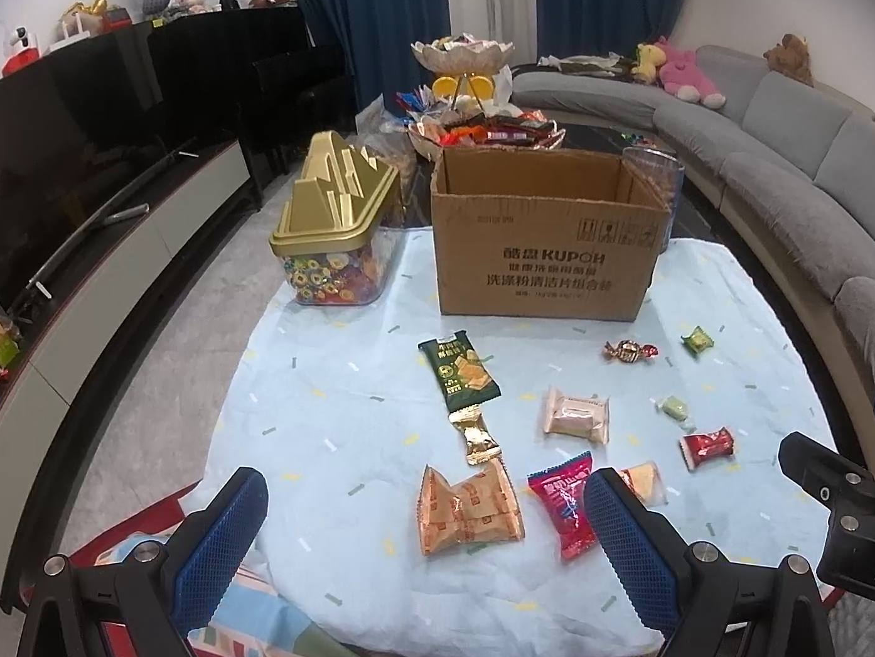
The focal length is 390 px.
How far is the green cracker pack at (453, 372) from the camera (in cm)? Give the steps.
True size ≈ 4.7 cm
Opposite edges: (437, 380), (480, 360)
Size in the image = sqrt((480 - 437)^2 + (380 - 360)^2) = 47 px
Depth = focal length * true size / size in the image = 390 * 4.7 / 47 = 39.0 cm
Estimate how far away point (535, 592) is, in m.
0.24
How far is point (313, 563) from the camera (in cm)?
26.7
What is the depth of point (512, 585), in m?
0.24
